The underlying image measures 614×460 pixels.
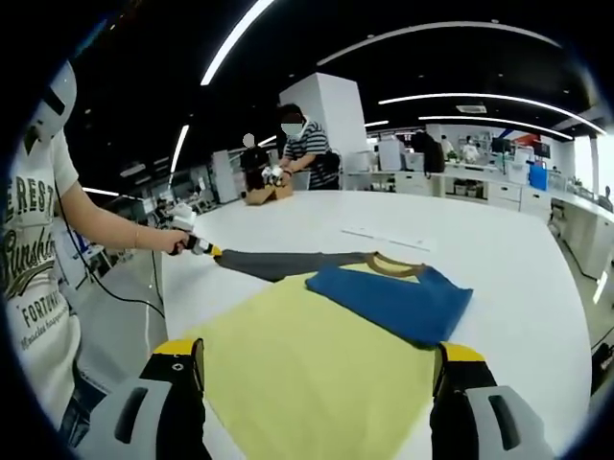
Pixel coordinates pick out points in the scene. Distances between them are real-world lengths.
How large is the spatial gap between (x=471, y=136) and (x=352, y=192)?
17.804 feet

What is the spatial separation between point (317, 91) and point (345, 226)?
2895 mm

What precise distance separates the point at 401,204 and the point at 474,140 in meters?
5.51

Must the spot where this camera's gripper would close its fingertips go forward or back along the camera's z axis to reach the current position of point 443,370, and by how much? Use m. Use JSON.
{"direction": "back", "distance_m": 0.060}

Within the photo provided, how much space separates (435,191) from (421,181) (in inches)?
12.97

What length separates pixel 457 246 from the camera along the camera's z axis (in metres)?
0.43

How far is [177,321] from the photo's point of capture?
347mm

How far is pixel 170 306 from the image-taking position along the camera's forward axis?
40.5cm

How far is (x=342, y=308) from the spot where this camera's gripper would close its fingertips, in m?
0.19

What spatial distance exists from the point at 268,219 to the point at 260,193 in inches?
22.21

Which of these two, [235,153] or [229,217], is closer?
[229,217]

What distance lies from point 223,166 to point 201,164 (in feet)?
2.21

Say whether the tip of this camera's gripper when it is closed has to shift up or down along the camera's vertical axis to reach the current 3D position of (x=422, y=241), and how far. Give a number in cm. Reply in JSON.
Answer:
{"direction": "up", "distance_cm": 7.3}

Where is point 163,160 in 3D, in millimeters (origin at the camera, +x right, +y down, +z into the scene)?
(-4341, -2531, 4223)

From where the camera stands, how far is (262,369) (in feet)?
0.76

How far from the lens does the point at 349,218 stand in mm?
755

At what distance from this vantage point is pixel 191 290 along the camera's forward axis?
1.494ft

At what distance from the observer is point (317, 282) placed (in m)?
0.39

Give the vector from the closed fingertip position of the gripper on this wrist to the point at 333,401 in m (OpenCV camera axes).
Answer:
(0.009, 0.111, 0.048)

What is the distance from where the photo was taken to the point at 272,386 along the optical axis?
204mm

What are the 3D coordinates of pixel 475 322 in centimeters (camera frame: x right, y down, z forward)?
(24.0, 11.1, 21.9)

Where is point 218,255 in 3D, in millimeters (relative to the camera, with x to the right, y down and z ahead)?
(-290, 21, 562)

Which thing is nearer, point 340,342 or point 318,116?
point 340,342

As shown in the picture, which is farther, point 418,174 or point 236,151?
point 236,151

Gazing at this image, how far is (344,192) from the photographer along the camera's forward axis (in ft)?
4.17

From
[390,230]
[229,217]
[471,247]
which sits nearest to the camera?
[471,247]

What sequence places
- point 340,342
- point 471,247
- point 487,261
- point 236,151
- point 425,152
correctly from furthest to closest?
point 236,151
point 425,152
point 471,247
point 487,261
point 340,342
